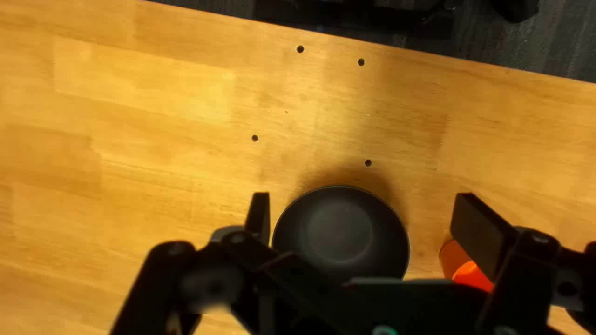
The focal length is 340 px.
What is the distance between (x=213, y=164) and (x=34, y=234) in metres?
0.338

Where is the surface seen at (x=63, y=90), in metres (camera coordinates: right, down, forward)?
(-0.346, -0.114, 0.501)

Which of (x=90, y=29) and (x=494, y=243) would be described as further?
(x=90, y=29)

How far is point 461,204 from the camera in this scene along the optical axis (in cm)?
15.4

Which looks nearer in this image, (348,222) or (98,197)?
(348,222)

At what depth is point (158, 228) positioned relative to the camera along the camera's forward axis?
0.527 meters

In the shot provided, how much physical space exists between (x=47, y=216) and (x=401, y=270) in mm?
549

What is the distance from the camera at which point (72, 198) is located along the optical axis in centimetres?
53.7

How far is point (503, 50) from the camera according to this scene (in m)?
1.162

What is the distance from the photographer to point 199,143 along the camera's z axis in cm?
48.9

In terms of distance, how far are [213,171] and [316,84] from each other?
0.193m

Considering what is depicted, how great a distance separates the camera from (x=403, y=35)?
117.7 cm

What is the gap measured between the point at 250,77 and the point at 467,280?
1.309 feet

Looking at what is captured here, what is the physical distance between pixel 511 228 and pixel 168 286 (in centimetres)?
11.9

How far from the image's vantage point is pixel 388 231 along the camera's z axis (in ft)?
1.500

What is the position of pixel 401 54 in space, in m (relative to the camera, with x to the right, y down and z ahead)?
(0.129, -0.144, 0.431)

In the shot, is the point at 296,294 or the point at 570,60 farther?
the point at 570,60

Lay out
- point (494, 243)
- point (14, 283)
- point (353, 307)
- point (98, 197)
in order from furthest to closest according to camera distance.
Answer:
point (14, 283) > point (98, 197) > point (494, 243) > point (353, 307)

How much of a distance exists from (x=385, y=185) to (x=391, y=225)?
56 millimetres

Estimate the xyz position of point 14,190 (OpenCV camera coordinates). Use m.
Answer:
(-0.457, 0.035, 0.549)

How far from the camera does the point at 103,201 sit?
531 millimetres

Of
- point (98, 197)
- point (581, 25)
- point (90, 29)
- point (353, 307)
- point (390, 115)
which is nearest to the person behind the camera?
point (353, 307)

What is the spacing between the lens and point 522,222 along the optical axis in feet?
1.482
